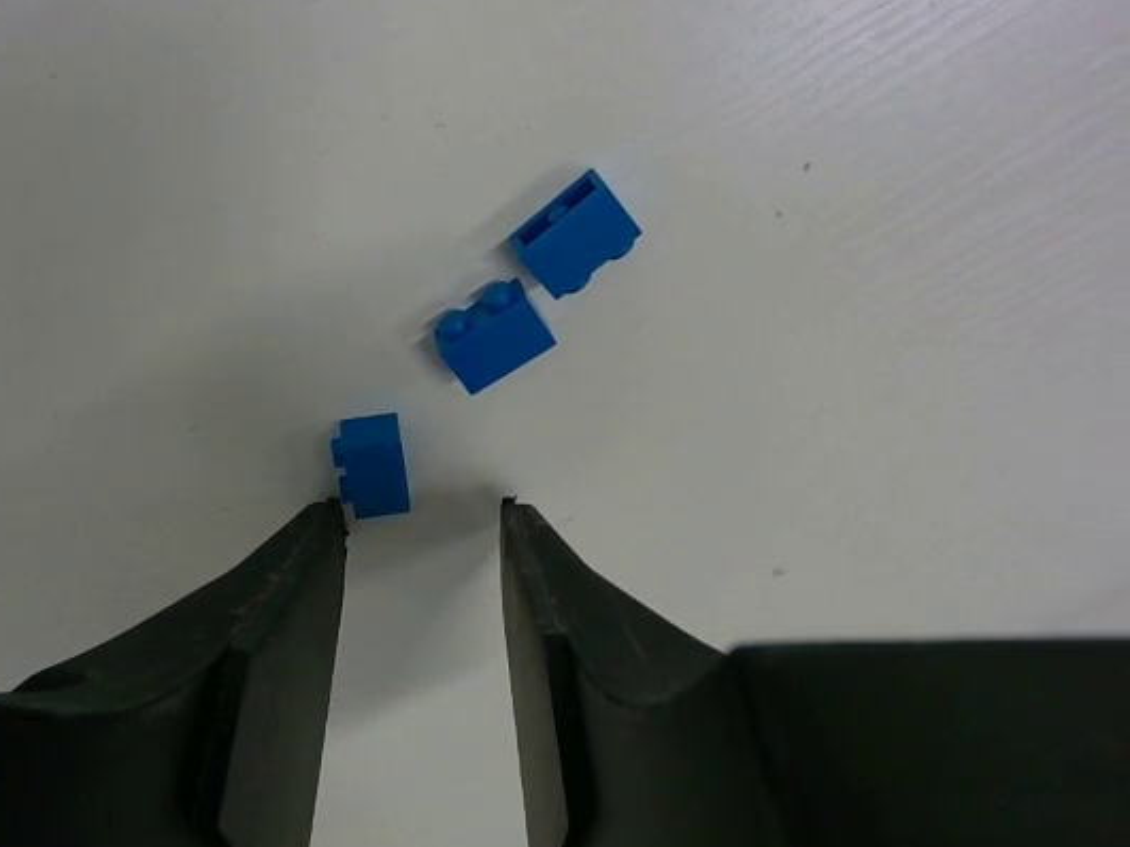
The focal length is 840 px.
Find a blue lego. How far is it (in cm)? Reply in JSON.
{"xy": [584, 228], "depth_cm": 11.7}
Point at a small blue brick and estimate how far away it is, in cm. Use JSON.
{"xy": [367, 450], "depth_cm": 13.7}
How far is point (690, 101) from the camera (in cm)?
11.5
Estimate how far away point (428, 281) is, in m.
0.126
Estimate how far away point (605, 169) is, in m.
0.119
